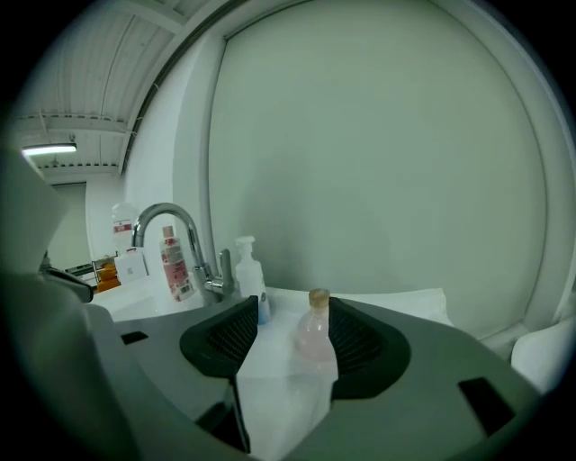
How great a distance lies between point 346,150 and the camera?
0.321 metres

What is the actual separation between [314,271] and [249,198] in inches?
12.84

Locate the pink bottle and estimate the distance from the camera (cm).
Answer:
[314, 334], 16.9 cm

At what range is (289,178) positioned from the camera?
0.397 metres

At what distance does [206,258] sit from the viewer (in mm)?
562

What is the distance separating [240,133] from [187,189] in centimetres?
32.1

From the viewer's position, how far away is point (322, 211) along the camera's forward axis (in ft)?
1.205

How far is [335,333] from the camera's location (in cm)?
8.4

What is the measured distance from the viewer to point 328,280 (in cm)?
37.8

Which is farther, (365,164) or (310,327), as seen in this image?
(365,164)

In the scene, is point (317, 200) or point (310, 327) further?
point (317, 200)

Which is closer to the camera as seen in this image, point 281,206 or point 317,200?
point 317,200

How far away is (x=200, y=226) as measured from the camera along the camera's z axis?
0.545 m

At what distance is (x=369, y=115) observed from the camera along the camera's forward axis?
0.280 meters

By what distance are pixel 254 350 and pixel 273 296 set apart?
11.5cm

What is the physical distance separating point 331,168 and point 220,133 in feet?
1.724

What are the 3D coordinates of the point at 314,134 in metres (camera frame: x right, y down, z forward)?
(0.075, -0.281, 0.350)

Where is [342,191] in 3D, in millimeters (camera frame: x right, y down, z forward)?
(142, -102, 340)
